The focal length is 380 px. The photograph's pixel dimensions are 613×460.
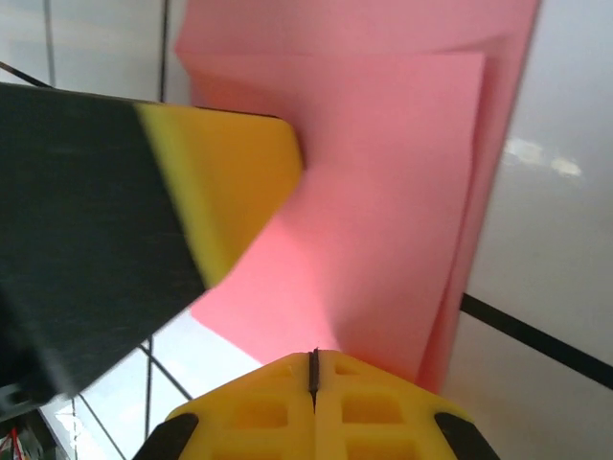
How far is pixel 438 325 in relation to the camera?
0.082 meters

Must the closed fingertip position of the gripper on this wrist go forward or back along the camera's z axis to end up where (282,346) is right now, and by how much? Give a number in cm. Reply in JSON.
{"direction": "forward", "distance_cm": 2.3}

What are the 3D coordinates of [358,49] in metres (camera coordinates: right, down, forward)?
(0.011, -0.040, 0.081)

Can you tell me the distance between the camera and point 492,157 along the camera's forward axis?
2.72 inches

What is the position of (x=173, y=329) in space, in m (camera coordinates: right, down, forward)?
(-0.056, 0.040, 0.158)

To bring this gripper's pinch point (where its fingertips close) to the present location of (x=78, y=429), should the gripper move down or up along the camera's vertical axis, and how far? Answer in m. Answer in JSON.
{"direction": "down", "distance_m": 0.115}

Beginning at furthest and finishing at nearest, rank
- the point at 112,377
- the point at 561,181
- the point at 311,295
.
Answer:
the point at 112,377 > the point at 311,295 > the point at 561,181

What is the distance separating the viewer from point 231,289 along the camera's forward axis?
12.7 centimetres

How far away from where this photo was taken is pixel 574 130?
0.061m

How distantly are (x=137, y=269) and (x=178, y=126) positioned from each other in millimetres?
26

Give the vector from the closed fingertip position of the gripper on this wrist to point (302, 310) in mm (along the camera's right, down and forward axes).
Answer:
(-3, -12, 15)

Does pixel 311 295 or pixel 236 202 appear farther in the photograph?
pixel 311 295

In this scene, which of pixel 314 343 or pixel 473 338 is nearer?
pixel 473 338

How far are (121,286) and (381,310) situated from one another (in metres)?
0.057

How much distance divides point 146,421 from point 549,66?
22.4 cm

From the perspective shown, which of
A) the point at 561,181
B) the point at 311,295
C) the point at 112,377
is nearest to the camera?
the point at 561,181

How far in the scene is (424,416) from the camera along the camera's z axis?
0.202 feet

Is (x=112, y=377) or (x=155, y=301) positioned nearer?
(x=155, y=301)

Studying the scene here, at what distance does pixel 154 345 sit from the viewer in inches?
6.79

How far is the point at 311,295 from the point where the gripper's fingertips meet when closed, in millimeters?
21

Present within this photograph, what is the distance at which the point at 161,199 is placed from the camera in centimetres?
6.5

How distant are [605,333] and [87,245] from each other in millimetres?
88

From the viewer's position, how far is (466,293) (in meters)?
0.077

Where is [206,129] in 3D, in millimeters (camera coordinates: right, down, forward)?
(-18, -19, 68)

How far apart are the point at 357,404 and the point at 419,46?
70 millimetres

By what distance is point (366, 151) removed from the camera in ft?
0.279

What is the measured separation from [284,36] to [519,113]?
0.190ft
